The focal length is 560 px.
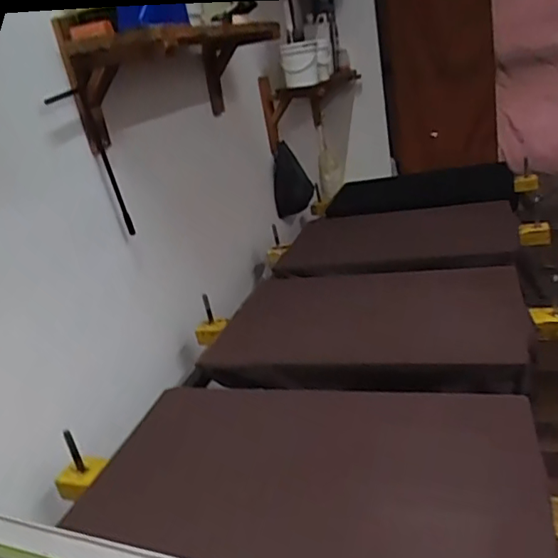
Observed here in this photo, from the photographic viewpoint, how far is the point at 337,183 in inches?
97.81

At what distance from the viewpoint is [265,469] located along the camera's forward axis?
1020 millimetres

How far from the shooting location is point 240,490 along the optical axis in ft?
3.417

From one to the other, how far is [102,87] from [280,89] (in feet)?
2.813

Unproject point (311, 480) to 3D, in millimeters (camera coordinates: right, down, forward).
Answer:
(57, 356, 995)

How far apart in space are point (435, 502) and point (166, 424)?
1.745 ft

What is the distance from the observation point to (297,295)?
1.415m

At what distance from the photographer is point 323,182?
2478 mm

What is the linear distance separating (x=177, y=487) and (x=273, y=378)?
276 mm

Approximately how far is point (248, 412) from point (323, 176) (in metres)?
1.625

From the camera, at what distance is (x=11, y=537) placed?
23.69 inches

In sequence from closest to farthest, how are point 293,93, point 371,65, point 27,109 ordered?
point 27,109 < point 293,93 < point 371,65

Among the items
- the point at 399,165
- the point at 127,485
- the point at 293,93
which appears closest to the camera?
the point at 127,485

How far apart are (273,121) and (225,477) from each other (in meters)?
1.226

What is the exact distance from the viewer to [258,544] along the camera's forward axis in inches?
40.56

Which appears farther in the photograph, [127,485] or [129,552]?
[127,485]

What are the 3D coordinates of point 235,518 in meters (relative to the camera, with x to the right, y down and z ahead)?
(-0.080, 0.443, 1.043)

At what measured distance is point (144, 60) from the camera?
99.2cm

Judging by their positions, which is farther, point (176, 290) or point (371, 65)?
point (371, 65)

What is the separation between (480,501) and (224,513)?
0.520 metres

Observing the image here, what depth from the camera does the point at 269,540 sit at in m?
1.025

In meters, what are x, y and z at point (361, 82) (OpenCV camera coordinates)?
(0.296, -0.703, 2.013)

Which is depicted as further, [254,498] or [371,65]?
[371,65]
